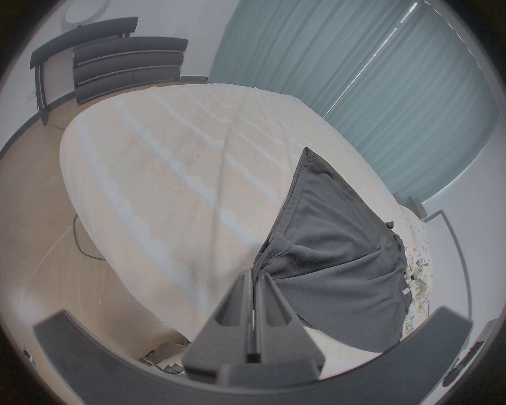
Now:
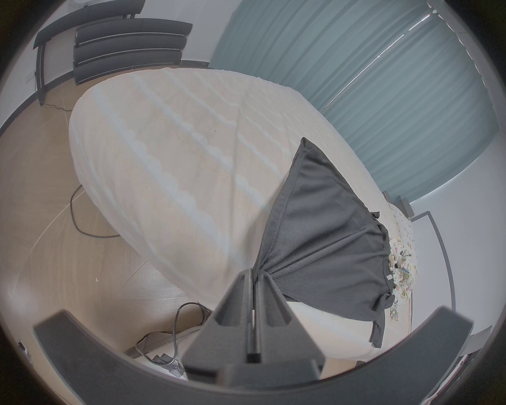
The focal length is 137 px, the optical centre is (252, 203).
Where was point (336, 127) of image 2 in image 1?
[341, 132]
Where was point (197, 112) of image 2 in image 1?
[179, 136]
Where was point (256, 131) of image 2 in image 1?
[249, 149]
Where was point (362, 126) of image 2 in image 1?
[367, 128]
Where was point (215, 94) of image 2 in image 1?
[203, 110]
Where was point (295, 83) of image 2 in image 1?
[295, 90]
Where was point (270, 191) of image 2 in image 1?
[264, 225]
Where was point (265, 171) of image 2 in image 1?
[258, 199]
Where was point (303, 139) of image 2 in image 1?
[306, 149]
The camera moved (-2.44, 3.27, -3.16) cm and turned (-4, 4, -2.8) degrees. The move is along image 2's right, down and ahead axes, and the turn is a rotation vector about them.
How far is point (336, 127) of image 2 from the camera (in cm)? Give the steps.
In image 1: (341, 132)
Lens distortion: too large to triangulate
Estimated depth ~ 126.3 cm
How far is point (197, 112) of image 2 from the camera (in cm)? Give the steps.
In image 1: (179, 136)
Lens distortion: too large to triangulate
Estimated depth ~ 19.4 cm
